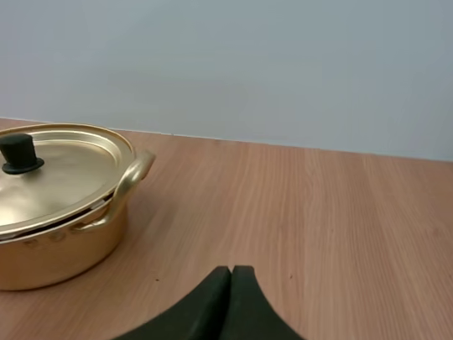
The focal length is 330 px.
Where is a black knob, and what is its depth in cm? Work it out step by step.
Pixel: (18, 149)
Opposite edges: (19, 133), (24, 172)
Span in pixels = sqrt((24 - 19)^2 + (172 - 133)^2) = 39 px
Real span ≈ 3.0 cm
Distance from the camera = focal length * real span / span in pixels = 330 * 3.0 / 39 = 25.4 cm
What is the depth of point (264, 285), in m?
0.27
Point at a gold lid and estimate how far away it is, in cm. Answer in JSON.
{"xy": [86, 159], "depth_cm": 28.6}
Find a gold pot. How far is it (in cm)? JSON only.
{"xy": [65, 188], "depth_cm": 24.6}
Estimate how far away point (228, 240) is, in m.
0.31
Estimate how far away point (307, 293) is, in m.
0.27
